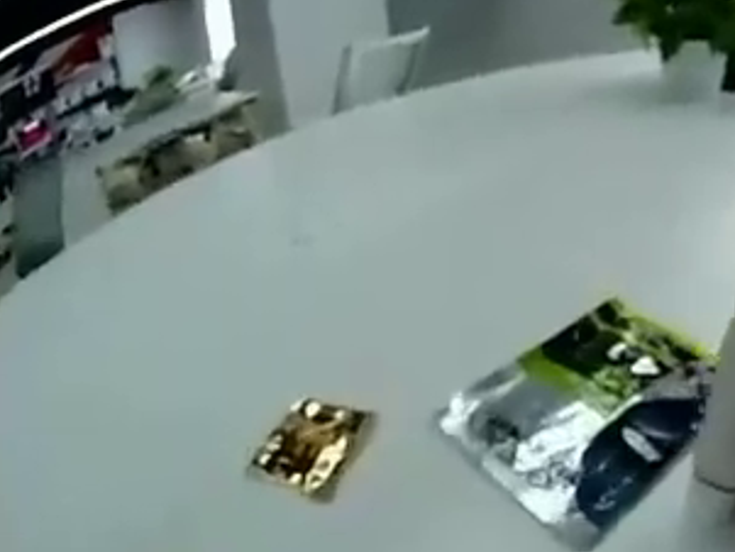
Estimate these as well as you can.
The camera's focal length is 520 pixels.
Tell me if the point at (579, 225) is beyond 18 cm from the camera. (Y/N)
Y
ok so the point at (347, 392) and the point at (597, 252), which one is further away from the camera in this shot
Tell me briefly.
Probably the point at (597, 252).
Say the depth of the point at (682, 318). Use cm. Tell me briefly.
29.8 cm, roughly.
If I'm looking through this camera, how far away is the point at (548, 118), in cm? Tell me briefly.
Roughly 79.6 cm from the viewpoint.
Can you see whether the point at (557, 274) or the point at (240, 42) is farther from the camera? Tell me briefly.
My answer is the point at (240, 42).
